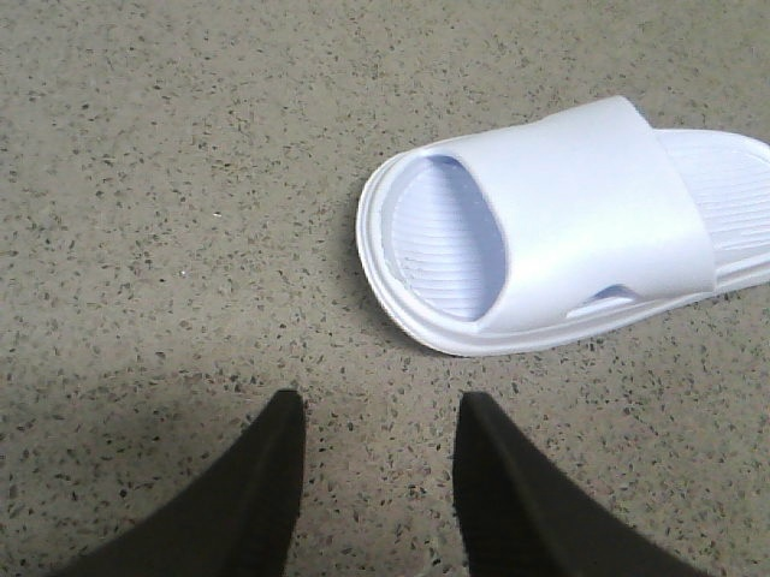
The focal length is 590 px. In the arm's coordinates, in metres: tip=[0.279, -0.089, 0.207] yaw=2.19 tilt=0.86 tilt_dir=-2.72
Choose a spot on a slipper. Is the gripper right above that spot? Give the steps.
Slipper: at (573, 225)
Going straight down, the gripper lands at: (308, 490)
Gap right in the image: about 0.084 m
Gap up in the image: about 0.092 m
Image right, in the arm's axes = (cos(yaw), sin(yaw)) = (cos(2.19), sin(2.19)) = (-0.580, 0.814)
Image up, in the arm's axes = (-sin(yaw), cos(yaw)) = (-0.814, -0.580)
Move = gap right * image right + gap up * image up = 0.084 * (-0.580, 0.814) + 0.092 * (-0.814, -0.580) = (-0.124, 0.015) m
New position = tip + move = (0.279, -0.089) + (-0.124, 0.015) = (0.155, -0.074) m
Length of the move = sqrt((-0.124)^2 + 0.015^2) = 0.125 m
Lined up (within 0.02 m)? 0.125 >= 0.02, so no
